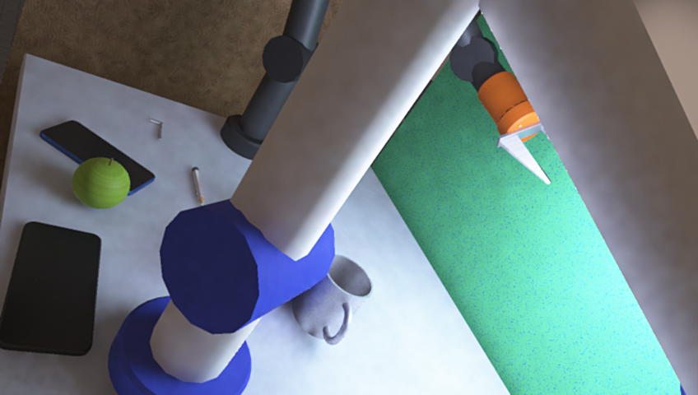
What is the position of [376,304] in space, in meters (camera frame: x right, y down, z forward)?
(0.042, 0.164, 0.801)

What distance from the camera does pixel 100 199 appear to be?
0.602 meters

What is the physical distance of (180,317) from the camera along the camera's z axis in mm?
451

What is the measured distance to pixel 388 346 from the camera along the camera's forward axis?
0.738 metres

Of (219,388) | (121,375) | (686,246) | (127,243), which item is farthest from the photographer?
(127,243)

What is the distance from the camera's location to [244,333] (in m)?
0.465

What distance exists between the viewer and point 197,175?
2.559 ft

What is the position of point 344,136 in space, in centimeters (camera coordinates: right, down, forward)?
(-0.3, -4.2, 35.4)

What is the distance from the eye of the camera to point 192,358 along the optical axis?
462 mm

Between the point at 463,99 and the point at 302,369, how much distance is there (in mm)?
654

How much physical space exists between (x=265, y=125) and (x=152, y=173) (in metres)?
0.239

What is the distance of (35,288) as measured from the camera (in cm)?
49.6

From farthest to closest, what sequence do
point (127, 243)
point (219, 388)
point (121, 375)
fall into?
1. point (127, 243)
2. point (219, 388)
3. point (121, 375)

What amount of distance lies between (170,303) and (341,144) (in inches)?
9.34

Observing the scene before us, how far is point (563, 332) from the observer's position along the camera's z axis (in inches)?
30.99

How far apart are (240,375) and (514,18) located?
407 millimetres

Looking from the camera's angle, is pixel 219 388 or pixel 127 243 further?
pixel 127 243

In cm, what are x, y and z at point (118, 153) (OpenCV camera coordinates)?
(-31.9, -6.1, 71.9)

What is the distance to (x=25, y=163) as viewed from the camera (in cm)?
62.2

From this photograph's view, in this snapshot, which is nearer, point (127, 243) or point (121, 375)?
point (121, 375)

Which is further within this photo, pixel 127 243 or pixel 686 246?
pixel 127 243

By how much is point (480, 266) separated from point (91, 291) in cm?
64.0

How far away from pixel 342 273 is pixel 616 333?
0.394m
